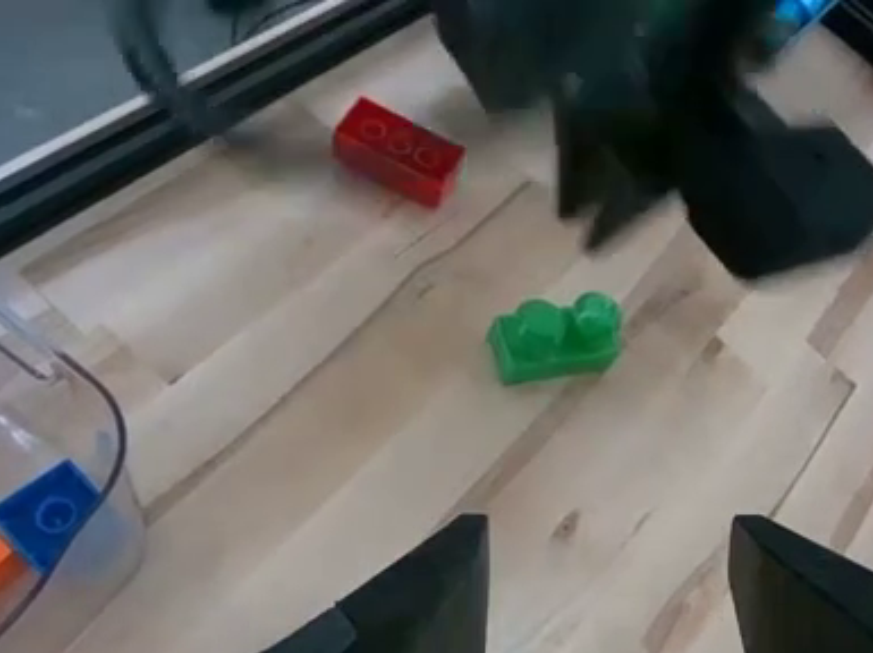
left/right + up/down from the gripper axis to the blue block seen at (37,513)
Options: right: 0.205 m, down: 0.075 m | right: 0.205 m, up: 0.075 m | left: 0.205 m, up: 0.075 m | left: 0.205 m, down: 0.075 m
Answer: left: 0.205 m, down: 0.075 m
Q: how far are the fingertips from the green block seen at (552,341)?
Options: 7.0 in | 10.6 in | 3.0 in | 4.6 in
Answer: 10.6 in
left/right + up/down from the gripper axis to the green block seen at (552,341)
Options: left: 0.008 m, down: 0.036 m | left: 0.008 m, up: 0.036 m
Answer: left: 0.008 m, down: 0.036 m
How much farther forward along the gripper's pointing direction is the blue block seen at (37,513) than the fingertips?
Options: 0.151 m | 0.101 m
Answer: 0.151 m
